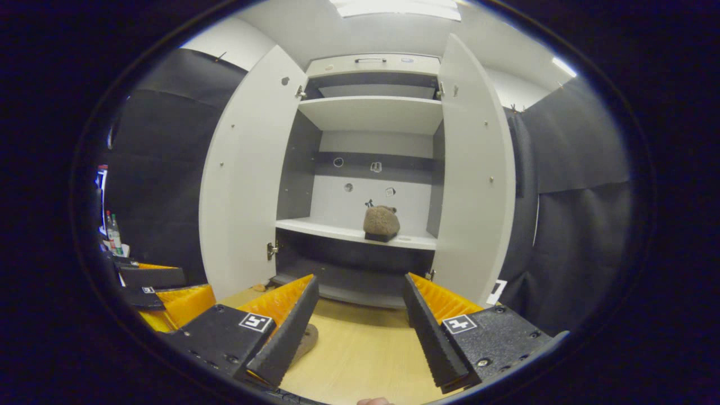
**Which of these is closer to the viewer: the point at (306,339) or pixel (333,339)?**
Going with the point at (306,339).

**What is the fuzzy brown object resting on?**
A white cabinet shelf.

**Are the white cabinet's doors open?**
Yes, both are open.

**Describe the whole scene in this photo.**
A round fisheye view shows a white cabinet with its two doors swung open and a brown, rough-looking object on one of its shelves. Black and orange gripper fingers with black-and-white markers reach in from the bottom. Dark coverings hang on both sides, and the surface in front of the cabinet is light yellowish.

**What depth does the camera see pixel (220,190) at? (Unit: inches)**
Somewhere near 11.3 in.

